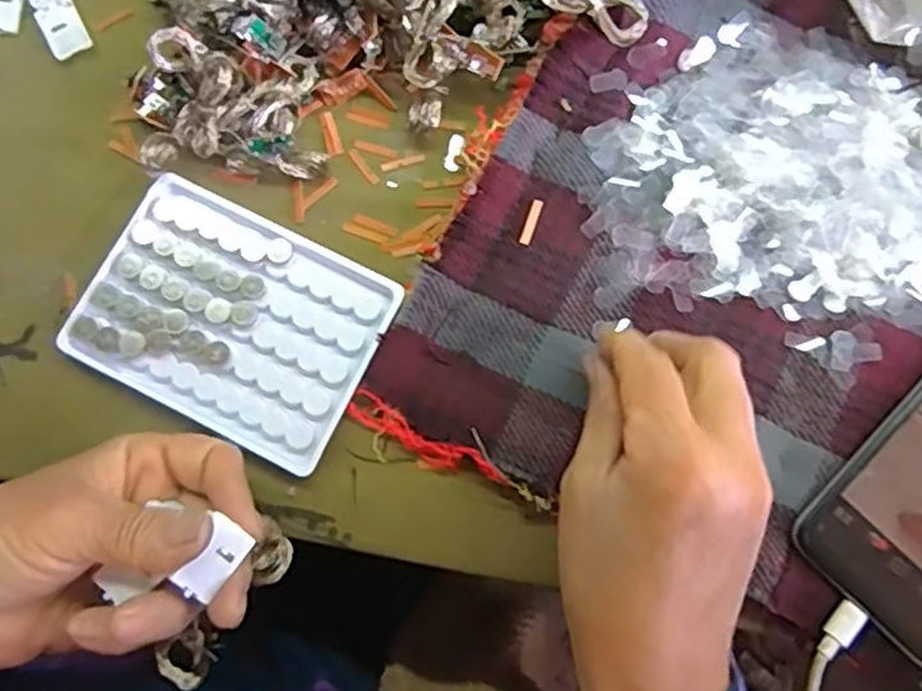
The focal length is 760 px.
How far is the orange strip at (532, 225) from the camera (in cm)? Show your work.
Opposite edges: (539, 199), (523, 245)
True span ≈ 2.2 cm
Span in the image = √((539 − 523)² + (245 − 199)²) = 49 px
Depth = focal length × true span / span in the image = 760 × 2.2 / 49 = 34.1 cm
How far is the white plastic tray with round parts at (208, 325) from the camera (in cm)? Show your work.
Opposite edges: (106, 253), (358, 386)
True span ≈ 12.9 cm
Span in the image = √((358 − 106)² + (386 − 253)²) = 285 px
Depth = focal length × true span / span in the image = 760 × 12.9 / 285 = 34.4 cm
